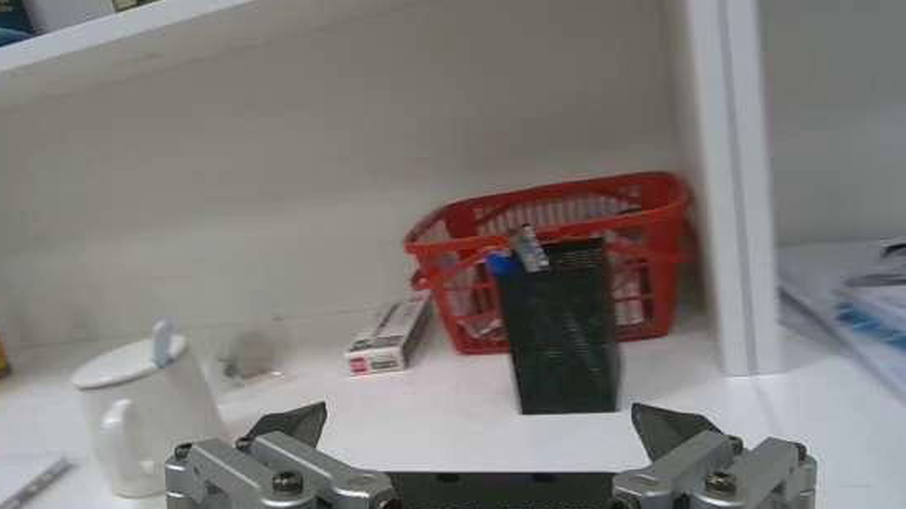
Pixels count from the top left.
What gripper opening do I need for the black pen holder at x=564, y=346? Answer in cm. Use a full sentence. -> For the black pen holder at x=564, y=346, the width is 7.3 cm.
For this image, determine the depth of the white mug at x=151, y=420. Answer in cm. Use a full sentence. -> The white mug at x=151, y=420 appears at a camera distance of 45.0 cm.
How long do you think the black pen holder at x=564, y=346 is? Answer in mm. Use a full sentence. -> A ruler laid along the black pen holder at x=564, y=346 would read about 127 mm.
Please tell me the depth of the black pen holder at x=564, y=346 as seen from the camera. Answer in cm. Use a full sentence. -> The estimated depth of the black pen holder at x=564, y=346 from the camera is 44.0 cm.
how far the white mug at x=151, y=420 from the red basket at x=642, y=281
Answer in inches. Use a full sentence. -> The estimated distance from the red basket at x=642, y=281 to the white mug at x=151, y=420 is 15.1 in.
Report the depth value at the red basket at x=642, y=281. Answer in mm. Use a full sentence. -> Relative to the camera, the red basket at x=642, y=281 sits at a depth of 522 mm.
